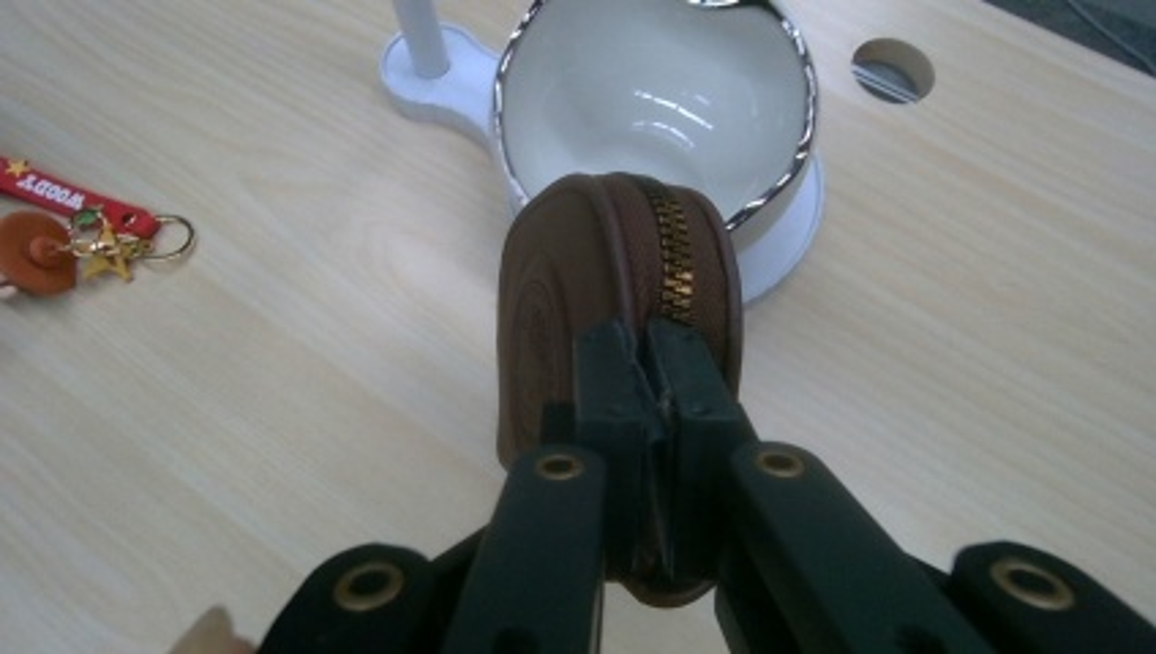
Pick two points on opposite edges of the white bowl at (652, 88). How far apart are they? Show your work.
Physical size ≈ 12.1 cm
Opposite edges: (497, 149), (811, 149)
Size in pixels = 811 − 497 = 314 px
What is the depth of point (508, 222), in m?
0.313
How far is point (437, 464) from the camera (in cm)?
27.2
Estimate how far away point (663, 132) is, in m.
0.289
